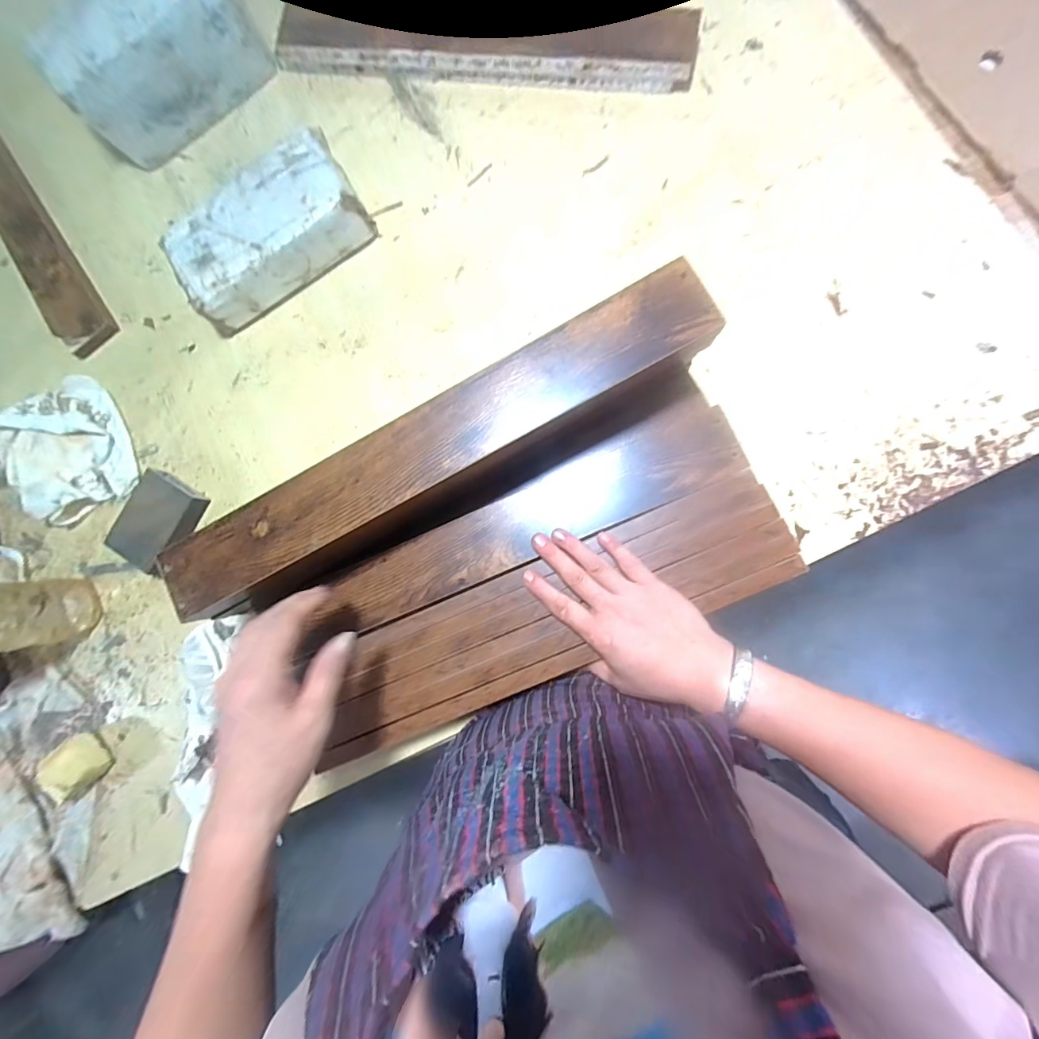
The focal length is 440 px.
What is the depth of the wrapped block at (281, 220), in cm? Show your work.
Edge pixels: (182, 288), (347, 178)
Actual span ≈ 21.5 cm
Span in the image = √((347 − 182)² + (288 − 178)²) = 198 px
Distance from the camera = focal length × actual span / span in the image = 440 × 21.5 / 198 = 47.8 cm
